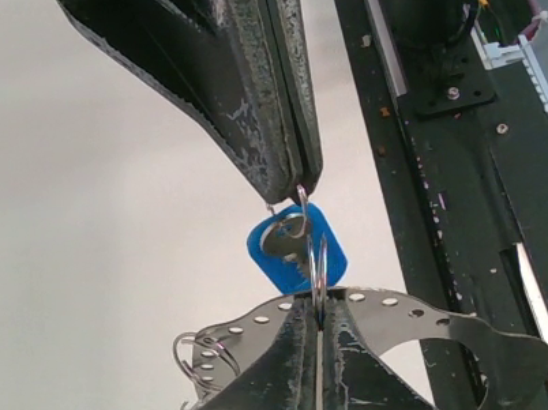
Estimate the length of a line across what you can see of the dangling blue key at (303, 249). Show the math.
Real size ~ 2.0 cm
Opposite edges: (264, 271), (333, 233)
Size in pixels = sqrt((333 - 264)**2 + (271 - 233)**2) = 79 px
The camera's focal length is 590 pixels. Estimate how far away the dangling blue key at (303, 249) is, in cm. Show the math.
Distance = focal length * real size / size in pixels = 590 * 2.0 / 79 = 14.9 cm
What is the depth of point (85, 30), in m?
0.148
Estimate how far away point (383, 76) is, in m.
0.552
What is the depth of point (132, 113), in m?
0.571
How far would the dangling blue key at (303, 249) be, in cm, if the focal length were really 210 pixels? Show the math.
Distance = focal length * real size / size in pixels = 210 * 2.0 / 79 = 5.3 cm
